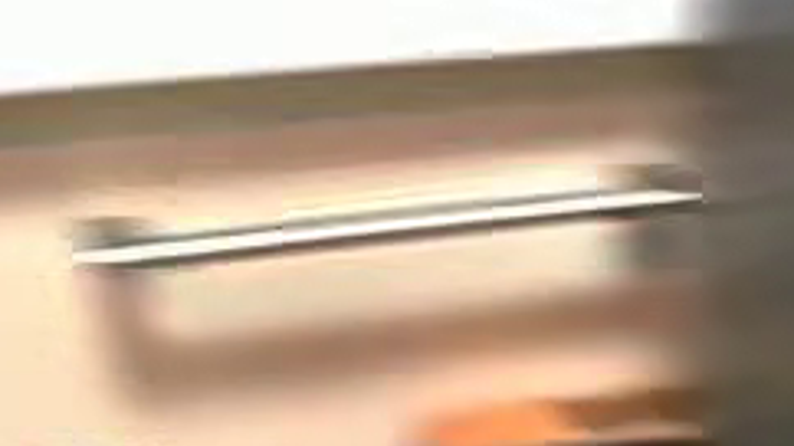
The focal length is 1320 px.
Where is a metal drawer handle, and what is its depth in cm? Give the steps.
Position in the image: (664, 188)
Endpoints: (72, 250), (696, 189)
Size in pixels = √((696 − 72)² + (250 − 189)²) = 627 px
Real size ≈ 21.2 cm
Depth = focal length × real size / size in pixels = 1320 × 21.2 / 627 = 44.6 cm
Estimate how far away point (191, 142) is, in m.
0.419
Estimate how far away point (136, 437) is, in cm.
46.3
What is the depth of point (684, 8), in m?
0.434
